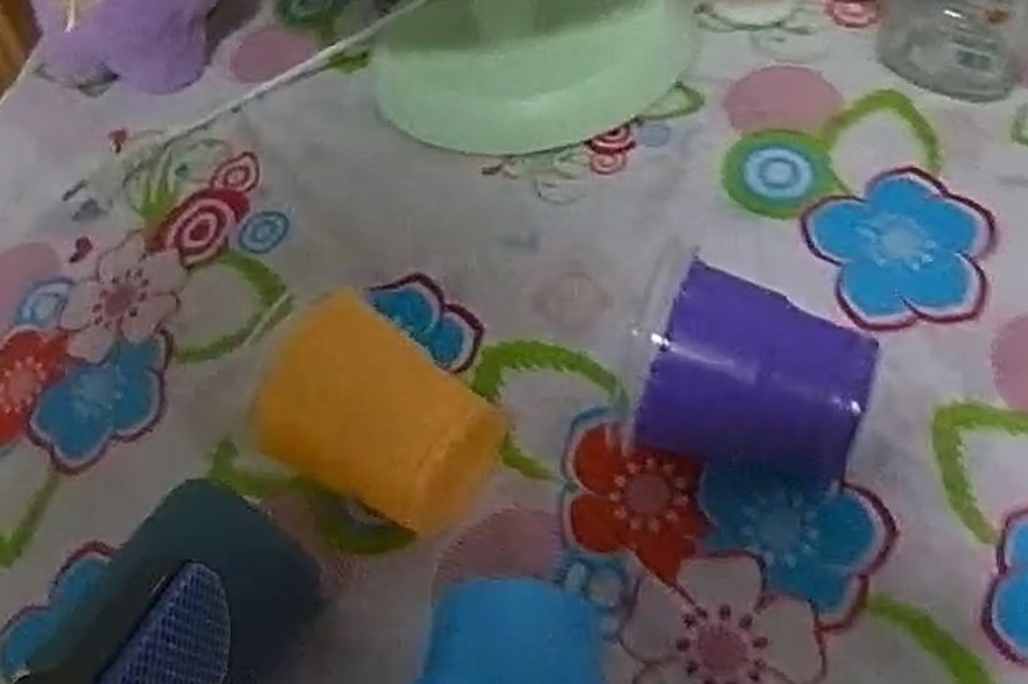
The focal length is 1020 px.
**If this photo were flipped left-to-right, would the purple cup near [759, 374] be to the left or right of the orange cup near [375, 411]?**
left

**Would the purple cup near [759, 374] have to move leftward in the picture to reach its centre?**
yes

